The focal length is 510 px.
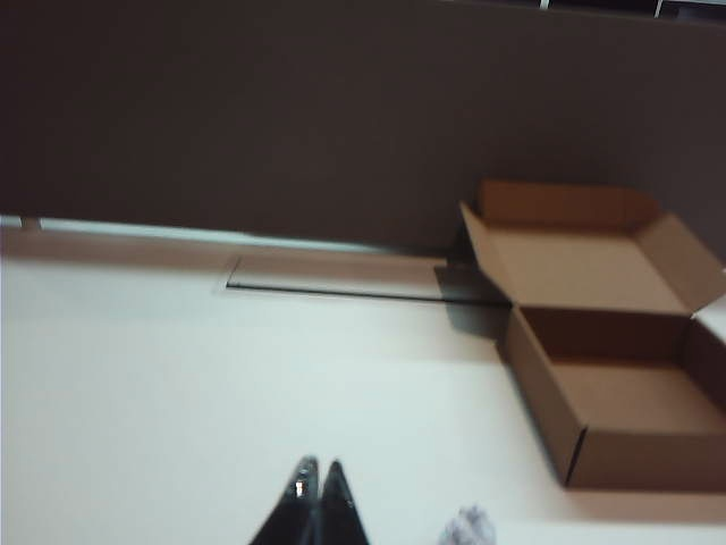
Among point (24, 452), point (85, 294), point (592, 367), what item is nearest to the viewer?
point (24, 452)

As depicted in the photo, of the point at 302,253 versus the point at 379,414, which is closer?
the point at 379,414

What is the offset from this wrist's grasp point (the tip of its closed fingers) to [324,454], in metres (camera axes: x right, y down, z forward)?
(-0.030, 0.112, 0.333)

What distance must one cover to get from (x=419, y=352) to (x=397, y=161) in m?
0.289

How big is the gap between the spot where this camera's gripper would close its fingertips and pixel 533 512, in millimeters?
356

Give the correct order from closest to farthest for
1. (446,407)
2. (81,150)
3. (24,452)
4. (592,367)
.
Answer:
(24,452)
(446,407)
(592,367)
(81,150)

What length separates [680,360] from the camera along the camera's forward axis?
579 mm

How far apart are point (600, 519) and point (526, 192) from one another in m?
0.439

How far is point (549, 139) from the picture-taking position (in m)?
0.703

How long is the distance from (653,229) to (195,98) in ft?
2.061

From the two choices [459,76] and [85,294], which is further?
[459,76]

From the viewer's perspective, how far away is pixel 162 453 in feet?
1.370

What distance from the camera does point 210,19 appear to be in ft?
2.097

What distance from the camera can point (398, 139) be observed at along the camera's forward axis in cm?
70.6

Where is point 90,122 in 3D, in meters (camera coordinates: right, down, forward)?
(-0.382, -0.206, 0.701)

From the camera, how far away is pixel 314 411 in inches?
18.62

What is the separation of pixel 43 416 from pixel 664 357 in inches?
24.64

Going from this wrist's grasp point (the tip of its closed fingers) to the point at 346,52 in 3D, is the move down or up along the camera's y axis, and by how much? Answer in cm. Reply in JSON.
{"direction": "up", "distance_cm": 31.8}

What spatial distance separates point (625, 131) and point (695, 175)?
12.8 centimetres

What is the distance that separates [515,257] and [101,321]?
487mm

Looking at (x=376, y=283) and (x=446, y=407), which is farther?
(x=376, y=283)

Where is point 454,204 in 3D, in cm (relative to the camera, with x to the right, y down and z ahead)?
(11.9, -10.1, 75.0)

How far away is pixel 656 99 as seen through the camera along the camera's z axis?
2.221ft

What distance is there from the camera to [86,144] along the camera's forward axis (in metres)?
0.716

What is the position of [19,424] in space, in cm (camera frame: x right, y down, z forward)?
(-29.6, 12.6, 43.3)

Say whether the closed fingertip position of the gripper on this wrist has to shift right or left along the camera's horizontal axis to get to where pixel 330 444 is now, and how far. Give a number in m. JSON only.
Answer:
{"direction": "left", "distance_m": 0.026}

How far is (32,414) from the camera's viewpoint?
0.443 meters
